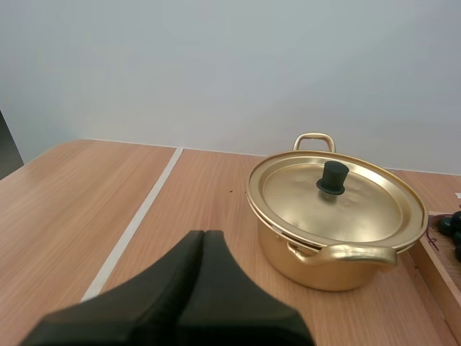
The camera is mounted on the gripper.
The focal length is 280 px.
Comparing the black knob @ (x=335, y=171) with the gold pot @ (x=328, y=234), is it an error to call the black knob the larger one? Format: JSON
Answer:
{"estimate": "yes"}
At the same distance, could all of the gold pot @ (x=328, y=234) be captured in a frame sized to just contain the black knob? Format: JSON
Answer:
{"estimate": "no"}
